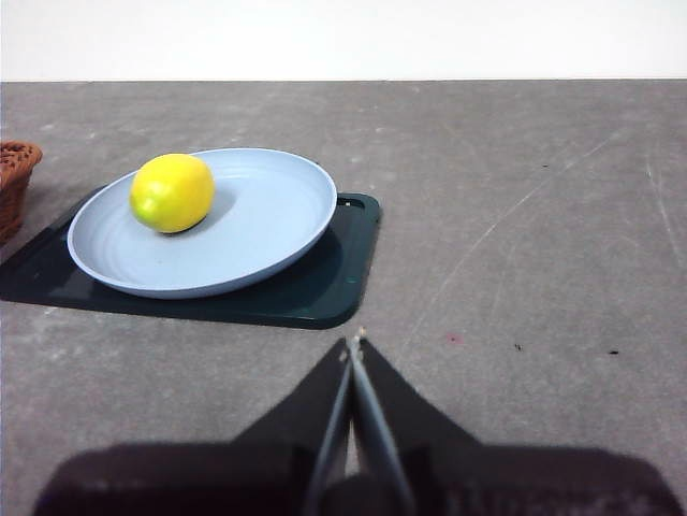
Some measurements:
Relative to the camera, the spot at pixel (362, 16) sits at a depth of 68.2 cm.
Taking the spot at pixel (646, 455) as the reference, the spot at pixel (46, 292) is farther away by 11.1 cm.
The camera sees the plate at (269, 226) at a depth of 38.7 cm.
Relative to the camera, the spot at pixel (509, 175) sits at a depth of 45.8 cm.
From the viewpoint of this photo, the spot at pixel (220, 103) is 66.8 cm away.
